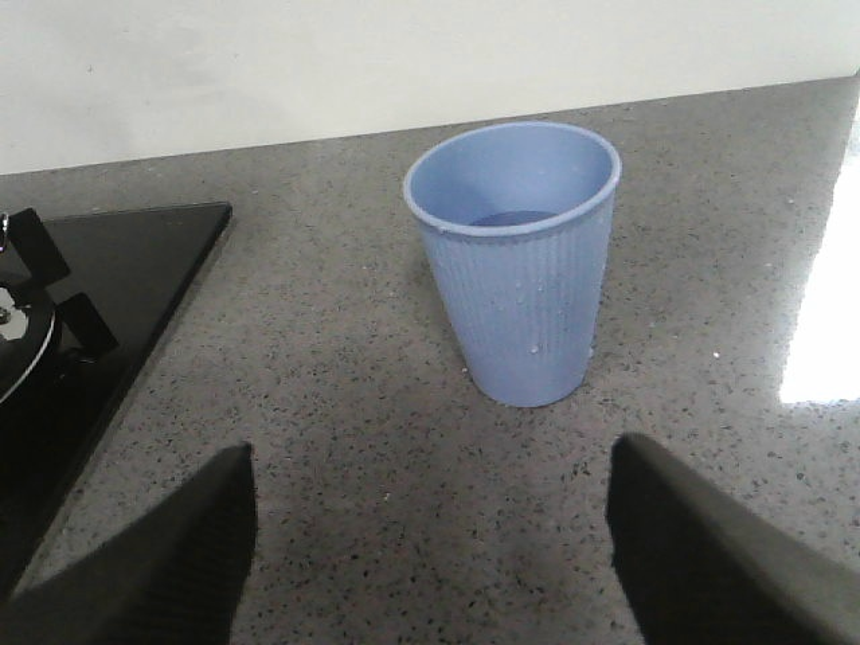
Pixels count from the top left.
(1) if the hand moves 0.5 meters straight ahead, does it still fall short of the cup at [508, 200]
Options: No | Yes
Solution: No
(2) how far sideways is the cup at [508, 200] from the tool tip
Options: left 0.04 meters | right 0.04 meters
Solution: right 0.04 meters
